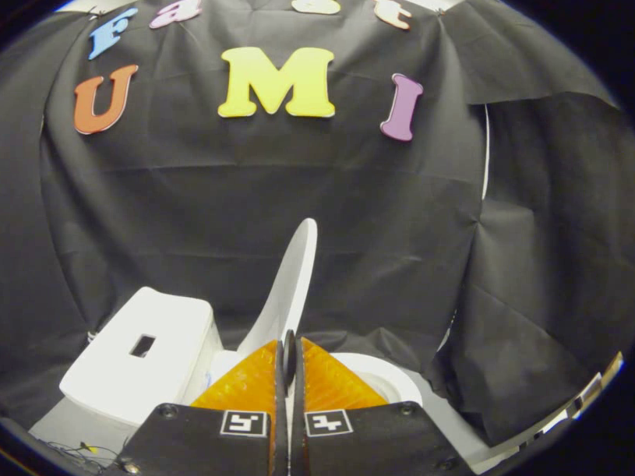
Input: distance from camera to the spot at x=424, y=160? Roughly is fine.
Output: Approximately 85 centimetres.
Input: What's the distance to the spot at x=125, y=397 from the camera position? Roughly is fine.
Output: Approximately 20 centimetres.
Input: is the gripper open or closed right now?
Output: Closed, or nearly so
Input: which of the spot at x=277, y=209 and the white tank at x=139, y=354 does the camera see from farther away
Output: The spot at x=277, y=209.
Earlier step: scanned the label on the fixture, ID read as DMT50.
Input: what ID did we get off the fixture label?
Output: DMT50
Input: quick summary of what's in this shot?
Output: A gripper with orange fingers is in front of what looks like a white toilet with its lid up, against a black cloth backdrop with colourful letters on it.
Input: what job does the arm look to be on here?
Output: Probably moving a toilet lid
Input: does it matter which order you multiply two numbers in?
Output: No, the product is the same either way.
